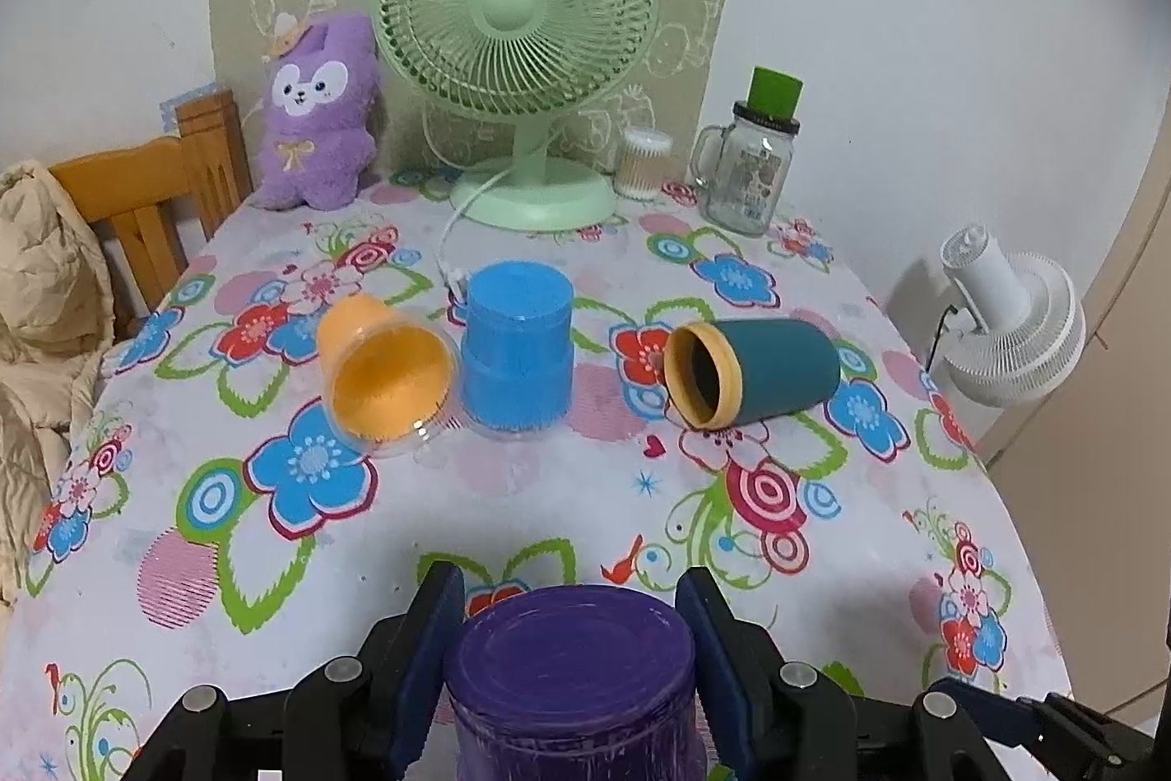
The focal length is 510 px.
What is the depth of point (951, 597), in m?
0.240
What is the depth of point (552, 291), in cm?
24.5
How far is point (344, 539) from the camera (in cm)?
23.5
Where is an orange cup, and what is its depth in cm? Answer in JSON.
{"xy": [383, 378], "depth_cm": 29.2}
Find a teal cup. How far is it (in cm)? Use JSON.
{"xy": [750, 369], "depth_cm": 27.0}
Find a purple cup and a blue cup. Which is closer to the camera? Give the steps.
Purple cup: pixel (577, 757), depth ≈ 7.6 cm
Blue cup: pixel (517, 349), depth ≈ 24.3 cm
Compare the depths: 7.6 < 24.3
Answer: purple cup
